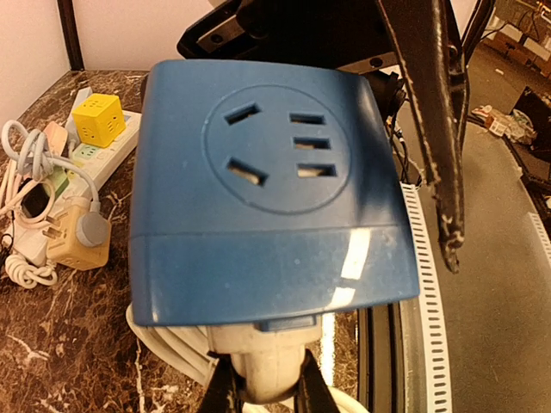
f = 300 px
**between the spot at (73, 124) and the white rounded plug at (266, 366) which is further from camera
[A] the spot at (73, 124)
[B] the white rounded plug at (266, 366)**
A

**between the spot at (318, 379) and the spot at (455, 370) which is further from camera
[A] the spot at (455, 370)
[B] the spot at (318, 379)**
A

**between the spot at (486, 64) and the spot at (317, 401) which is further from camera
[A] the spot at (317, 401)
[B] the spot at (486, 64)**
B

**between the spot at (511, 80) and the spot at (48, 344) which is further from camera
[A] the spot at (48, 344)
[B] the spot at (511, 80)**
B

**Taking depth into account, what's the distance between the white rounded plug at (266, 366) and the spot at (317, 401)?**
0.6 in

